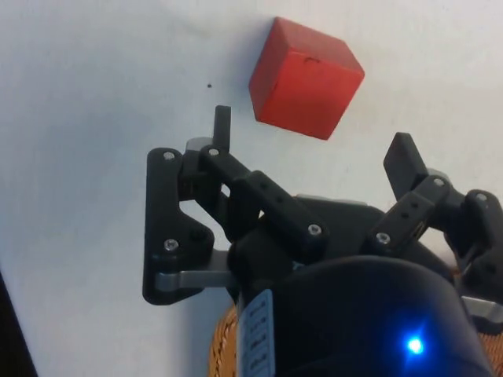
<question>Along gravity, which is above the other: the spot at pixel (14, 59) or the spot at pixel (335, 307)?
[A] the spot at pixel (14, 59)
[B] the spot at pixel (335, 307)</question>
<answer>[B]</answer>
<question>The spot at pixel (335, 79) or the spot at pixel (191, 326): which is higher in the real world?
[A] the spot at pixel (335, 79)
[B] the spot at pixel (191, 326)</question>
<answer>[A]</answer>
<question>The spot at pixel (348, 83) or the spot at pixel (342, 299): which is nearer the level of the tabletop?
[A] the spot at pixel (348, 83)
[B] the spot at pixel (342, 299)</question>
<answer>[A]</answer>
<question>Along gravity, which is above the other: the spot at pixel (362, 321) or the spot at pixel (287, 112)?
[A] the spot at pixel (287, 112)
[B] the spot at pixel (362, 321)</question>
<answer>[B]</answer>
